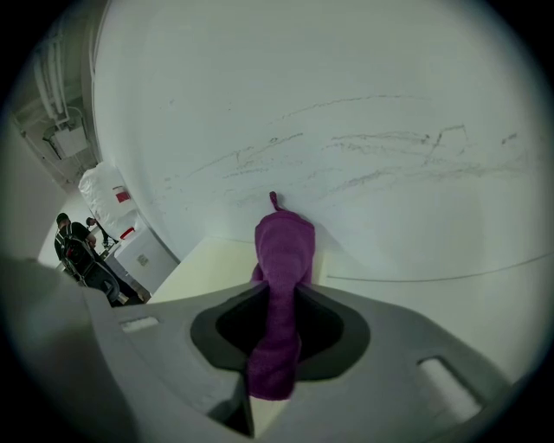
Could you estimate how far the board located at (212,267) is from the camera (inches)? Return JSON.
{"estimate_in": 7.1}

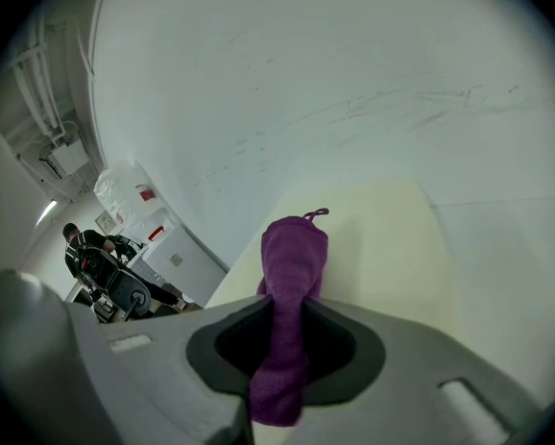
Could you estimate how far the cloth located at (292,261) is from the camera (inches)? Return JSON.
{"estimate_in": 4.2}

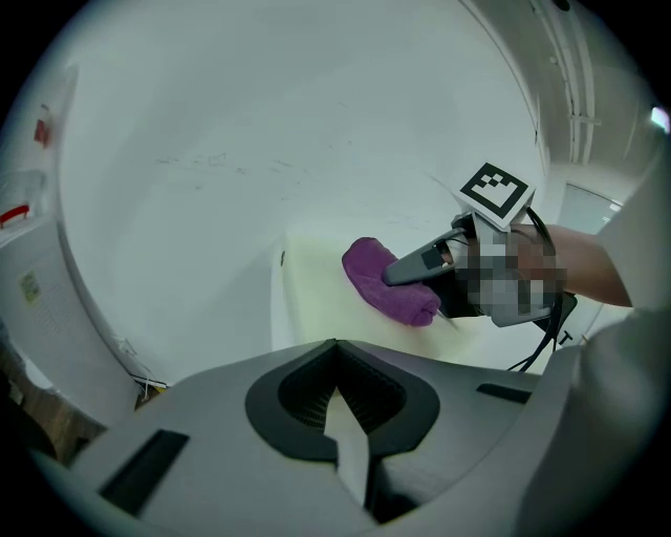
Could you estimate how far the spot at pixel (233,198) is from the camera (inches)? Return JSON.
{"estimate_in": 10.8}

